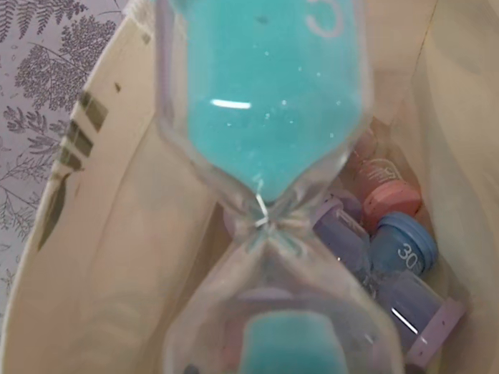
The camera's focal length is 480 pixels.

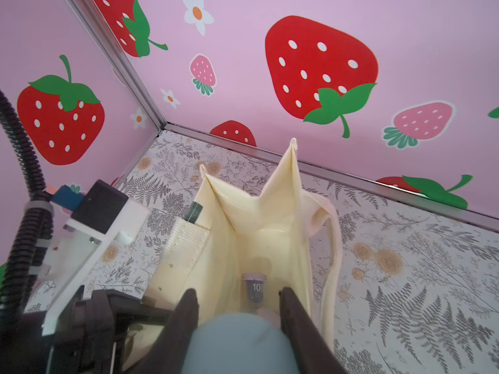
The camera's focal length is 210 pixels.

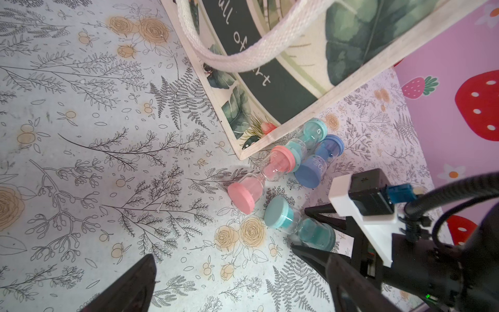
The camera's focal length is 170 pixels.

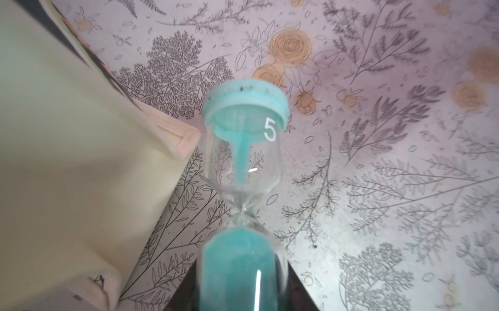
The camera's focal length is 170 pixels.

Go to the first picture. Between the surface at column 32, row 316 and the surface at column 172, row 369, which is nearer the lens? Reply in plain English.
The surface at column 172, row 369 is closer.
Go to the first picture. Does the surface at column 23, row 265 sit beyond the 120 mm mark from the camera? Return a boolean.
true
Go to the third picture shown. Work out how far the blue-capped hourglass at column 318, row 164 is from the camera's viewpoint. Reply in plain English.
I'd estimate 277 mm.
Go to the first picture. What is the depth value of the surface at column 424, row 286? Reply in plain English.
Looks like 268 mm.
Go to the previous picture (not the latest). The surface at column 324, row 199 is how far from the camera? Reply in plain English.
316 mm from the camera.
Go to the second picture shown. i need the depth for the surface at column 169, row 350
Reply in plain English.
63 mm from the camera.
